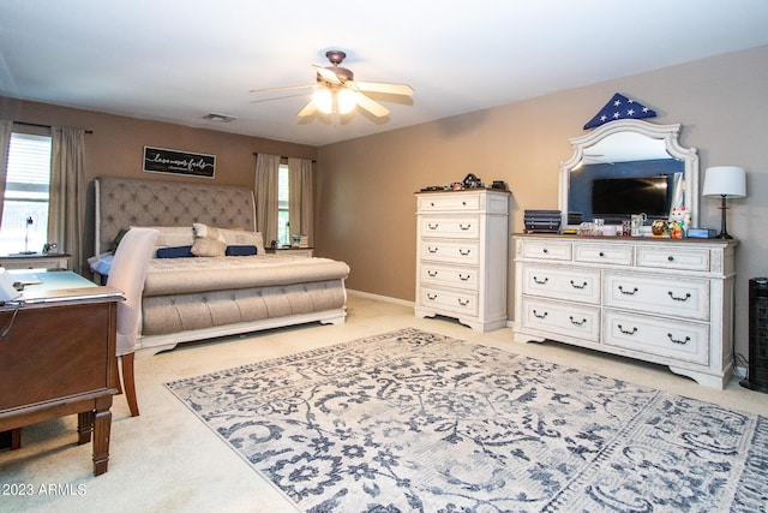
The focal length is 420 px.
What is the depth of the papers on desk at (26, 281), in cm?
251.2
